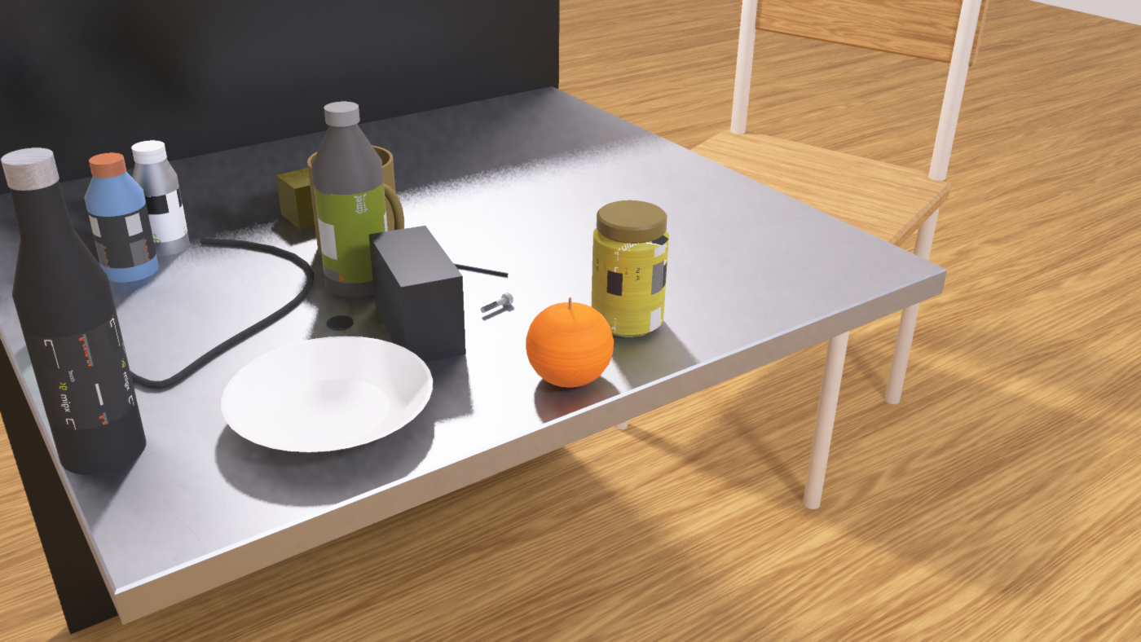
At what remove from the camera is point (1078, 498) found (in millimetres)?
1772

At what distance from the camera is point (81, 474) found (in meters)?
0.752

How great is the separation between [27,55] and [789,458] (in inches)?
52.21

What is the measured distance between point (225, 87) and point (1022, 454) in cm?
146.7

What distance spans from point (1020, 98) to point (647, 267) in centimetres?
323.6

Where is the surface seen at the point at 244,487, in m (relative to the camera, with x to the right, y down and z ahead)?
(-0.231, 0.118, 0.743)

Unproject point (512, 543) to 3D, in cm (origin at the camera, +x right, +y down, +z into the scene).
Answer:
(-9.2, 35.2, 165.7)

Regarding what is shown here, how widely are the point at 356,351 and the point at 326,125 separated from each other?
599mm

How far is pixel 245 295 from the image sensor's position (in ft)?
3.240

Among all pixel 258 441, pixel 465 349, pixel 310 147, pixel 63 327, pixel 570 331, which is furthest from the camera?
pixel 310 147

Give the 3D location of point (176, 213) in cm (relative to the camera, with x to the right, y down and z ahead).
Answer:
(-39.4, -10.8, 104.6)

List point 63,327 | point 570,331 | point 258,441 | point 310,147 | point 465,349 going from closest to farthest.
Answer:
point 63,327 < point 258,441 < point 570,331 < point 465,349 < point 310,147

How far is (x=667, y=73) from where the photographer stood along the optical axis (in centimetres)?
386.4

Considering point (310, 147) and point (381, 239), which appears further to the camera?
point (310, 147)

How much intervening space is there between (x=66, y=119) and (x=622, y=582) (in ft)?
3.234

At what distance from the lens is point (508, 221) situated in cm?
114.1

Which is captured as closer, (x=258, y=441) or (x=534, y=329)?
(x=258, y=441)

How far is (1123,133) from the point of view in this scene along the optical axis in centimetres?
336.6

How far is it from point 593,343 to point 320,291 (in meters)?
0.312

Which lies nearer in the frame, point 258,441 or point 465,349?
point 258,441

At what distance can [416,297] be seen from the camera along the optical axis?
33.70 inches

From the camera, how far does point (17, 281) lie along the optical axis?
0.687 m

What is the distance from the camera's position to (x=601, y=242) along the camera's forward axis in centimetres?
89.3
